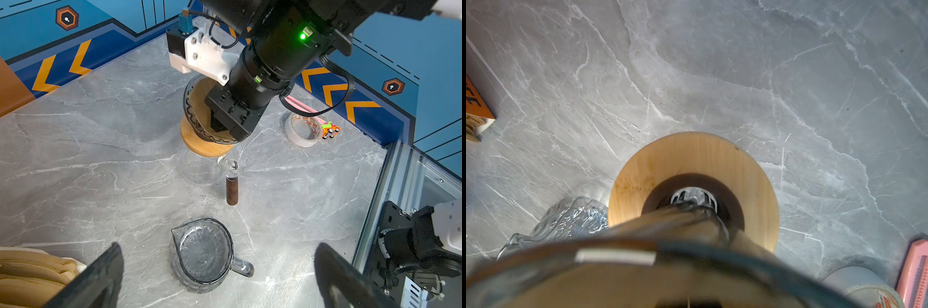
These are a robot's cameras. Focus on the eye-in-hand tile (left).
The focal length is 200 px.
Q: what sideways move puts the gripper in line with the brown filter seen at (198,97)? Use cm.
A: 2.7 left
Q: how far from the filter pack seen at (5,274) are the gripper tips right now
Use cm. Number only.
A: 30.6
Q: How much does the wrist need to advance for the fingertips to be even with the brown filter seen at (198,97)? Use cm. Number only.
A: 21.2
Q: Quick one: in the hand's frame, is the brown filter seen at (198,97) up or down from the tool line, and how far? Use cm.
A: 1.6 up
